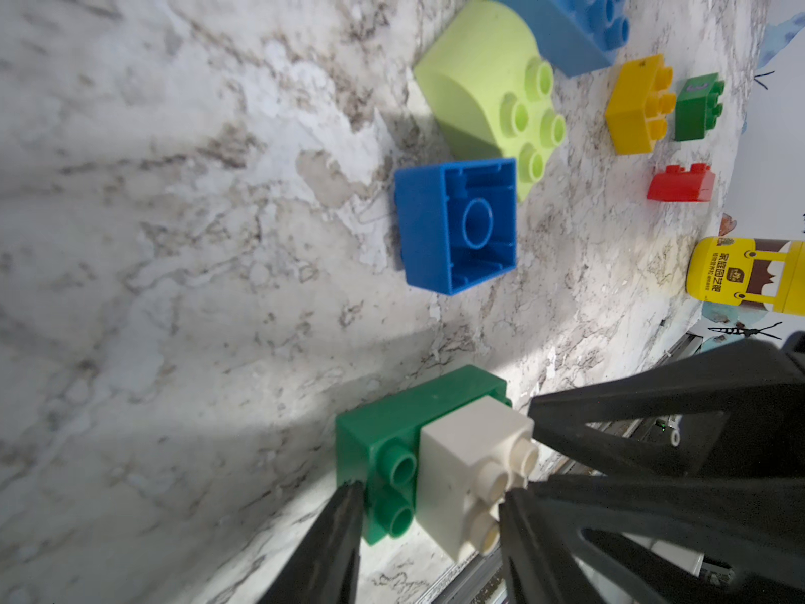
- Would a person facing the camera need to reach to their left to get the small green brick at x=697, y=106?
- yes
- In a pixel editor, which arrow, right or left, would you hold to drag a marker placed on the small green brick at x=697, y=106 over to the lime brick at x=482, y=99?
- left
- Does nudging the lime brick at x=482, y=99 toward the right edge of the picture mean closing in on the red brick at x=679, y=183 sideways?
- yes
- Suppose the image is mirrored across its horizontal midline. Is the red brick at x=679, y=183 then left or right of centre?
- right
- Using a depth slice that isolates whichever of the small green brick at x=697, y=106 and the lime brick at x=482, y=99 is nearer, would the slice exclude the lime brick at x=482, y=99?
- no
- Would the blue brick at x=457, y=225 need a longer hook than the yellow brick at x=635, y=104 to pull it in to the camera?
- no
